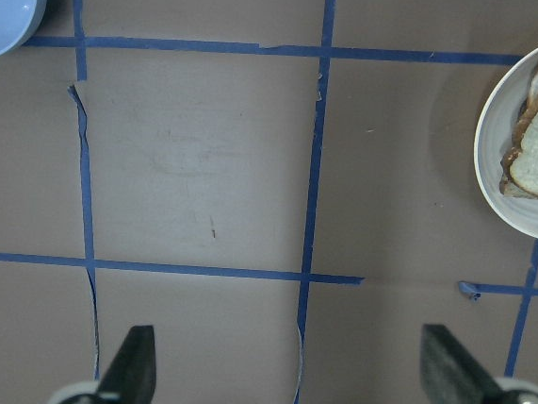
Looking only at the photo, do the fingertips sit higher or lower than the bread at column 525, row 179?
The fingertips are lower in the photo.
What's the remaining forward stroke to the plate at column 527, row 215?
Estimated 27.9 cm.
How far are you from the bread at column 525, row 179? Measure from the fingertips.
Estimated at 36.2 cm.
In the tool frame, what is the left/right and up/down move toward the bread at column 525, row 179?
You'd move 24.8 cm to the right and 2.8 cm up.
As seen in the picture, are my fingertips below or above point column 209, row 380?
The fingertips appear above point column 209, row 380 in the picture.
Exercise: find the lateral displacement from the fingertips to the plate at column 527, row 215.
It comes to 26.3 cm to the right.
